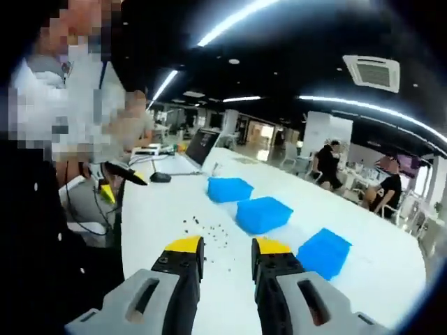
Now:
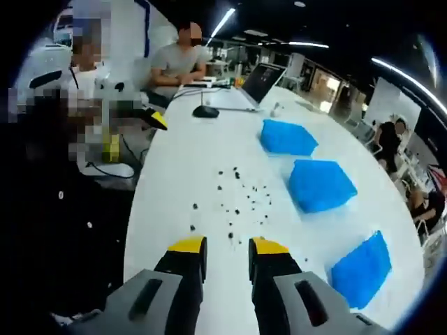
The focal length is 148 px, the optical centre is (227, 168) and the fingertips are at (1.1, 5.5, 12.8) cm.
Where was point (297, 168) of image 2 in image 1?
[240, 207]
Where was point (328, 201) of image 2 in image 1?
[271, 223]
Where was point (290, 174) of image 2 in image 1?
[236, 212]
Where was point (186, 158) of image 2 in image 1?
[155, 214]
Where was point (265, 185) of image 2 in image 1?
[219, 224]
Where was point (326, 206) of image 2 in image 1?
[271, 227]
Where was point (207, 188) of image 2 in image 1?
[176, 232]
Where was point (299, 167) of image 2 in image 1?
[242, 206]
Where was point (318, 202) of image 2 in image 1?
[264, 225]
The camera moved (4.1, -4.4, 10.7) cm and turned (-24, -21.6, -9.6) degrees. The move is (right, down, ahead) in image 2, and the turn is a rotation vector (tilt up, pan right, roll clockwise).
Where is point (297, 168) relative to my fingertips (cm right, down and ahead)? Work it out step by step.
Same point in image 1: (240, 207)
Lens distortion: too large to triangulate
Depth ≈ 30.2 cm
Right of the camera ≈ 15.5 cm
Down from the camera ≈ 0.0 cm
From the fingertips = (right, down, depth) - fingertips = (15.5, 0.0, 30.2) - (1.1, 5.5, 12.8) = (14.4, -5.5, 17.4) cm
Would the fingertips close on that exact spot? no
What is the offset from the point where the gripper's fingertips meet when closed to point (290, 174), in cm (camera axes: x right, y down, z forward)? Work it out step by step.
Same point in image 1: (236, 212)
Lens distortion: too large to triangulate
Depth ≈ 32.8 cm
Right of the camera ≈ 15.1 cm
Down from the camera ≈ 1.4 cm
From the fingertips = (right, down, depth) - fingertips = (15.1, 1.4, 32.8) - (1.1, 5.5, 12.8) = (14.0, -4.1, 20.0) cm
Would the fingertips close on that exact spot? no
